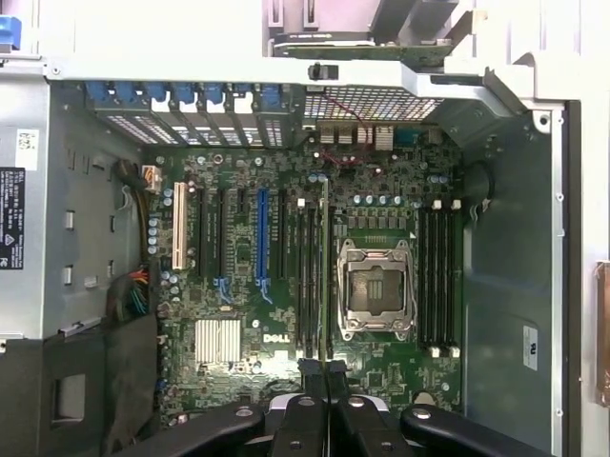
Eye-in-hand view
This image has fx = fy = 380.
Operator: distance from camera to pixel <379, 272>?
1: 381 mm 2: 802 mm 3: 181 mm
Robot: 1
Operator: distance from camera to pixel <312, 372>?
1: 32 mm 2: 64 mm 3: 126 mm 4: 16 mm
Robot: 3
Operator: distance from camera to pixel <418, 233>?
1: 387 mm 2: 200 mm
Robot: 1
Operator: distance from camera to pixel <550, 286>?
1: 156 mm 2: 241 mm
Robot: 2
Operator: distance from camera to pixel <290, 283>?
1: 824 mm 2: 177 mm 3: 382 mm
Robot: 3
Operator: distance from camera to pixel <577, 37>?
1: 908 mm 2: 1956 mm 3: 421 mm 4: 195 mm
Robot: 3
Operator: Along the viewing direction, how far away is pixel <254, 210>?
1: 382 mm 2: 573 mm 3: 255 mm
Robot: 1
